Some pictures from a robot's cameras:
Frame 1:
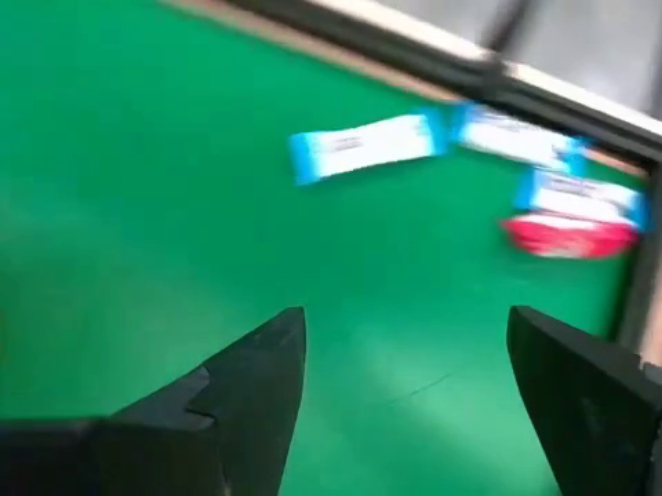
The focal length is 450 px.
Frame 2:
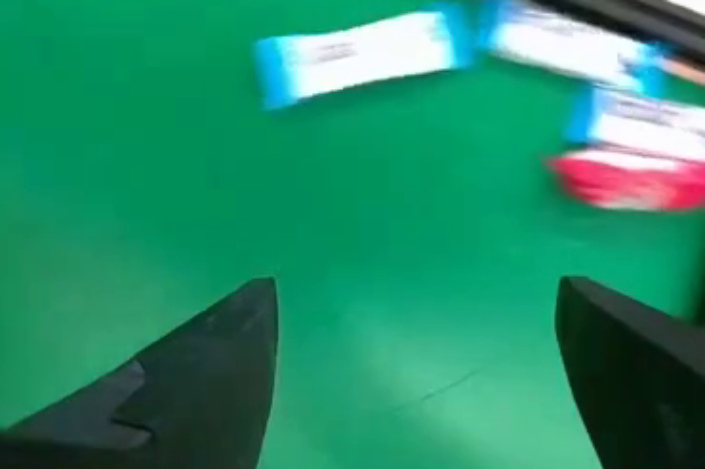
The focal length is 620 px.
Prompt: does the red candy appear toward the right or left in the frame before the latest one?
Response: right

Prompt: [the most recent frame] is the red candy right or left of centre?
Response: right

